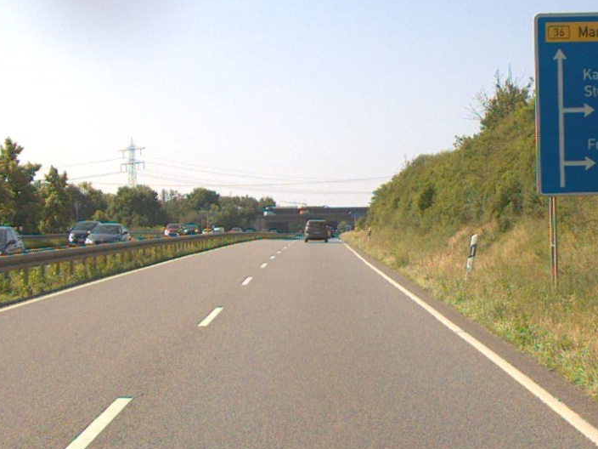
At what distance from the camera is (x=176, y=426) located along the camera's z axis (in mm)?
10092

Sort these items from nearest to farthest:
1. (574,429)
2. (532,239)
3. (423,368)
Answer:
(574,429)
(423,368)
(532,239)

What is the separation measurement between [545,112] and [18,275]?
13.3 m

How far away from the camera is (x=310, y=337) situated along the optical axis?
1776 centimetres

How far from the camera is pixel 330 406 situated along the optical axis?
1110cm

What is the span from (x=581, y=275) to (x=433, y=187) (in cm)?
5106

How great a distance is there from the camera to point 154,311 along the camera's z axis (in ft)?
73.4

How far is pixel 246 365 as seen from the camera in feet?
46.9

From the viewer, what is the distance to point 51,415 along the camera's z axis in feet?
35.1

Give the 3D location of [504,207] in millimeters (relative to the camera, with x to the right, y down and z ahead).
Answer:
(7204, -554, 47647)

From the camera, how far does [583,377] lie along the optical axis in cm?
1287

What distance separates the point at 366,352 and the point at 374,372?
7.20 ft

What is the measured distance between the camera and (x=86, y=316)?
844 inches

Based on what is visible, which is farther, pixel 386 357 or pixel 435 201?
pixel 435 201

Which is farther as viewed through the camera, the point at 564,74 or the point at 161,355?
the point at 564,74

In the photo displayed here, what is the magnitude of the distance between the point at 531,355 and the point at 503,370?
151 centimetres

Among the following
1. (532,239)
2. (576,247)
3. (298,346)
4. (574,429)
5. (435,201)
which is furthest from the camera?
(435,201)

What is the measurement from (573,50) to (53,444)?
68.6 ft

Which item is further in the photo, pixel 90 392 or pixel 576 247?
pixel 576 247

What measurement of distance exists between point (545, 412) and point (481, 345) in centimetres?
563

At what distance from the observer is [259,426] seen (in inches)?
397

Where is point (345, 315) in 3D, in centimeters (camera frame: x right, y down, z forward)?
(73, 137, 2162)

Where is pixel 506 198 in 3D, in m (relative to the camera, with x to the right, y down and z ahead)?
(7.19, -0.85, 47.25)
